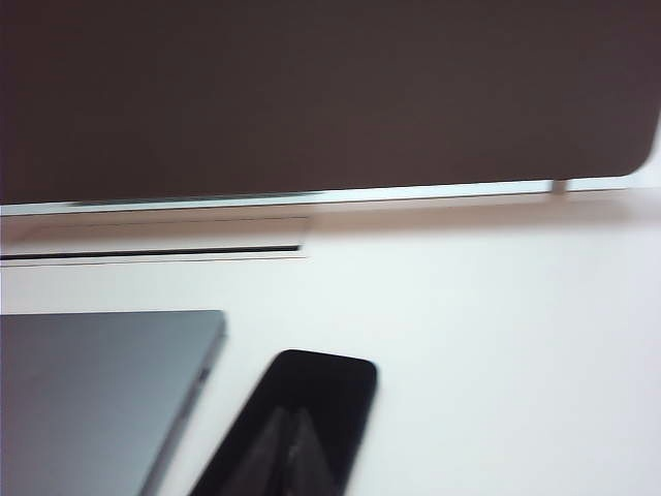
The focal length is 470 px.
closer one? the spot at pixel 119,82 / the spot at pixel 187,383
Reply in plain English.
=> That's the spot at pixel 187,383.
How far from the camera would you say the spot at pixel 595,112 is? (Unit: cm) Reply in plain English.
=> The spot at pixel 595,112 sits about 54.7 cm away.
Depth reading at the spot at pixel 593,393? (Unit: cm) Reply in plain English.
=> That's 31.1 cm.
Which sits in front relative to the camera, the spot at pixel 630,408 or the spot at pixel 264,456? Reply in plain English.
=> The closer one is the spot at pixel 264,456.
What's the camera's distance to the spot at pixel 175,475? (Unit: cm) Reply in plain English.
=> It's roughly 27.9 cm from the lens.
